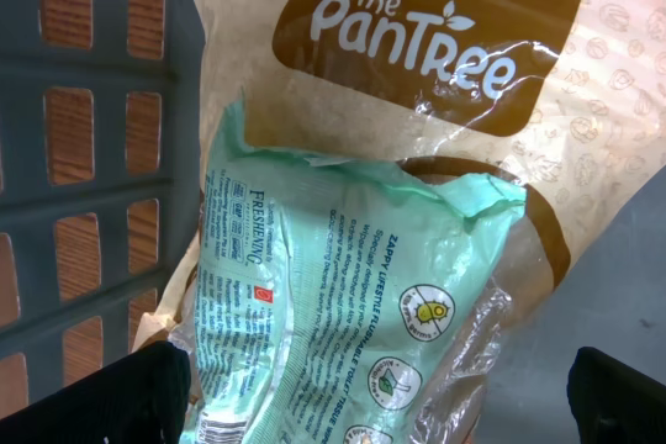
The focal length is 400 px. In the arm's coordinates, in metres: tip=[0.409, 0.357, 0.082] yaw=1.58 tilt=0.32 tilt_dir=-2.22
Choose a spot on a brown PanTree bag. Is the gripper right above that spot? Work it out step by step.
Brown PanTree bag: pixel (596, 147)
Where the gripper would land: (369, 364)
Error right in the image ≈ 0.049 m
Error up in the image ≈ 0.051 m
Image right, in the arm's axes = (cos(yaw), sin(yaw)) = (cos(1.58), sin(1.58)) = (-0.009, 1.000)
Image up, in the arm's axes = (-sin(yaw), cos(yaw)) = (-1.000, -0.009)
Move = error right × image right + error up × image up = 0.049 × (-0.009, 1.000) + 0.051 × (-1.000, -0.009) = (-0.051, 0.049) m
Target = tip + move = (0.409, 0.357) + (-0.051, 0.049) = (0.358, 0.406) m
Length of the move = √((-0.051)² + 0.049²) = 0.071 m
Lined up (within 0.02 m)? 0.071 ≥ 0.02, so no
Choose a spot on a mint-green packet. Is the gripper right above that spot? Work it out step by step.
Mint-green packet: pixel (347, 307)
Where the gripper would land: (369, 364)
Error right in the image ≈ -0.006 m
Error up in the image ≈ 0.014 m
Image right, in the arm's axes = (cos(yaw), sin(yaw)) = (cos(1.58), sin(1.58)) = (-0.009, 1.000)
Image up, in the arm's axes = (-sin(yaw), cos(yaw)) = (-1.000, -0.009)
Move = error right × image right + error up × image up = -0.006 × (-0.009, 1.000) + 0.014 × (-1.000, -0.009) = (-0.014, -0.006) m
Target = tip + move = (0.409, 0.357) + (-0.014, -0.006) = (0.395, 0.351) m
Length of the move = √((-0.014)² + (-0.006)²) = 0.015 m
Lined up (within 0.02 m)? 0.015 < 0.02, so yes
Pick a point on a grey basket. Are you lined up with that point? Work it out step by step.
Grey basket: pixel (89, 196)
Where the gripper would land: (369, 364)
Error right in the image ≈ -0.088 m
Error up in the image ≈ 0.034 m
Image right, in the arm's axes = (cos(yaw), sin(yaw)) = (cos(1.58), sin(1.58)) = (-0.009, 1.000)
Image up, in the arm's axes = (-sin(yaw), cos(yaw)) = (-1.000, -0.009)
Move = error right × image right + error up × image up = -0.088 × (-0.009, 1.000) + 0.034 × (-1.000, -0.009) = (-0.033, -0.088) m
Target = tip + move = (0.409, 0.357) + (-0.033, -0.088) = (0.376, 0.269) m
Length of the move = √((-0.033)² + (-0.088)²) = 0.094 m
Lined up (within 0.02 m)? 0.094 ≥ 0.02, so no
